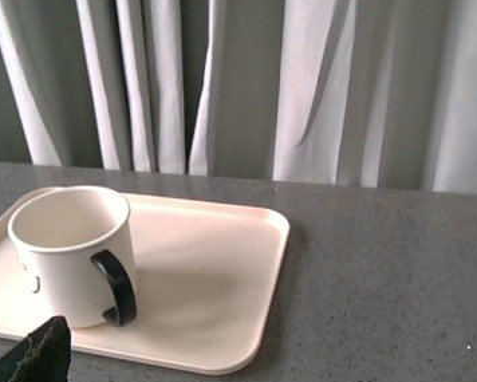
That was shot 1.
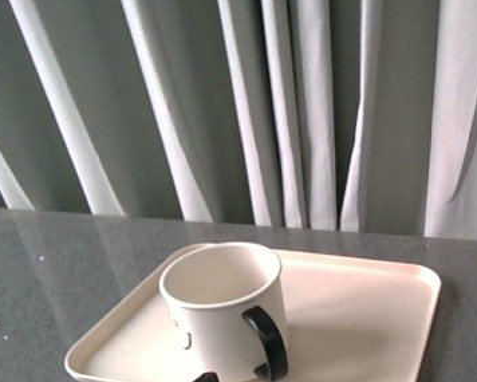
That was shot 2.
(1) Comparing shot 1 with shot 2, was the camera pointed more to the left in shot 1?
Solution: no
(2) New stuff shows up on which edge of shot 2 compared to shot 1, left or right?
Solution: left
